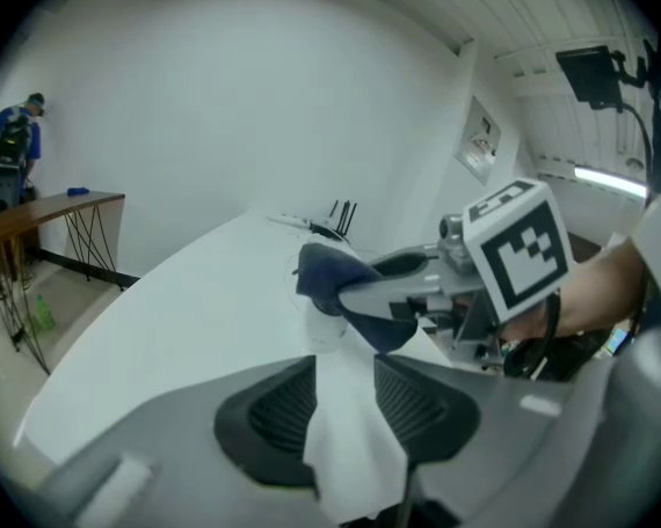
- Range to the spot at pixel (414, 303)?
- 121 mm.
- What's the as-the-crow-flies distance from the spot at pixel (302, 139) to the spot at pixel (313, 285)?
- 1037 mm.
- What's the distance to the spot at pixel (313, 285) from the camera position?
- 161 mm.
